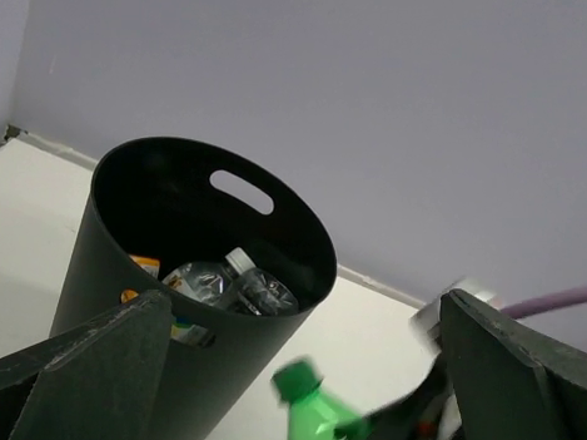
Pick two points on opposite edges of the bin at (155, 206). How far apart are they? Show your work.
True size ≈ 16.7 cm
Opposite edges: (82, 218), (259, 370)
Size in the image = √((259 − 82)² + (370 − 218)²) = 233 px
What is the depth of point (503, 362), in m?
0.100
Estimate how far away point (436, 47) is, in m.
0.660
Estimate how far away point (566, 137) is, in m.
0.742
